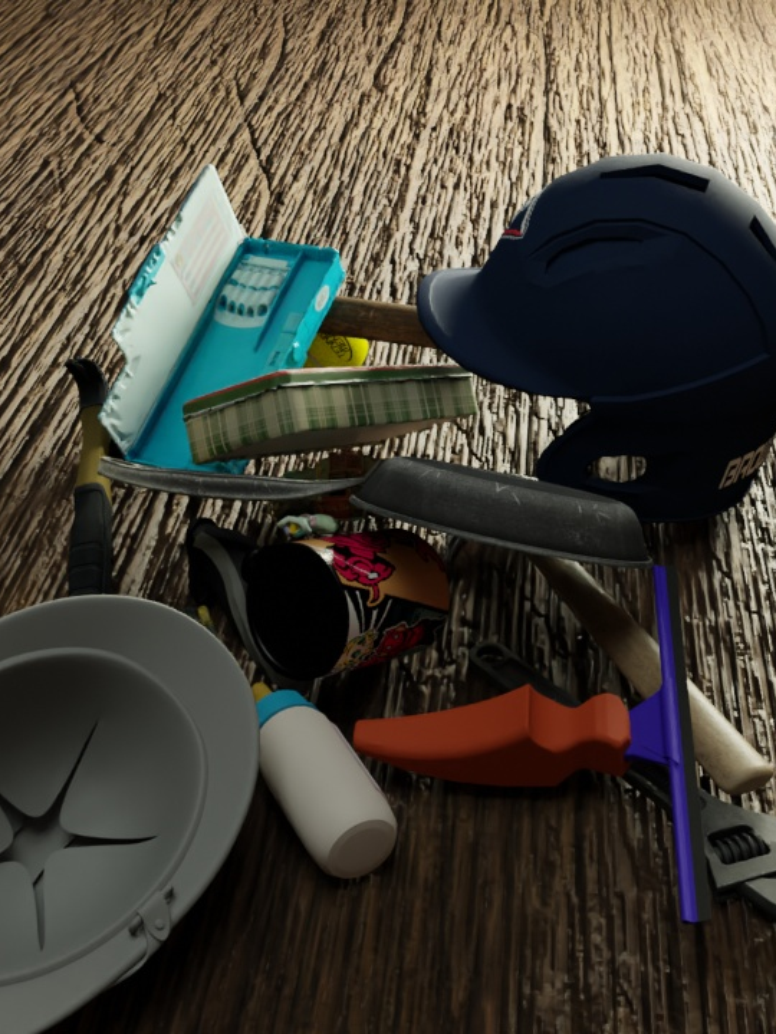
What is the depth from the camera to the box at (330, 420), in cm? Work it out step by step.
Edges: (184, 425), (474, 388)
Actual span parallel to the image plane ≈ 21.1 cm
Span in pixels = √((474 - 184)² + (425 - 388)²) = 292 px
Focal length ≈ 1320 px
Distance from the camera = focal length × actual span / span in pixels = 1320 × 21.1 / 292 = 95.4 cm
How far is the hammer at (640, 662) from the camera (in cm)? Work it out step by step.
Edges: (536, 556), (760, 790)
Actual span parallel to the image plane ≈ 20.5 cm
Span in pixels = √((760 - 536)² + (790 - 556)²) = 324 px
Distance from the camera = focal length × actual span / span in pixels = 1320 × 20.5 / 324 = 83.5 cm
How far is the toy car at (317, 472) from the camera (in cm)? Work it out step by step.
Edges: (273, 510), (362, 510)
Actual span parallel to the image plane ≈ 6.6 cm
Span in pixels = 362 - 273 = 89 px
Distance from the camera = focal length × actual span / span in pixels = 1320 × 6.6 / 89 = 97.9 cm
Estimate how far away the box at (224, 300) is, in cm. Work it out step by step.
Edges: (261, 239), (136, 463)
Actual span parallel to the image plane ≈ 19.4 cm
Span in pixels = √((261 - 136)² + (463 - 239)²) = 257 px
Distance from the camera = focal length × actual span / span in pixels = 1320 × 19.4 / 257 = 99.6 cm
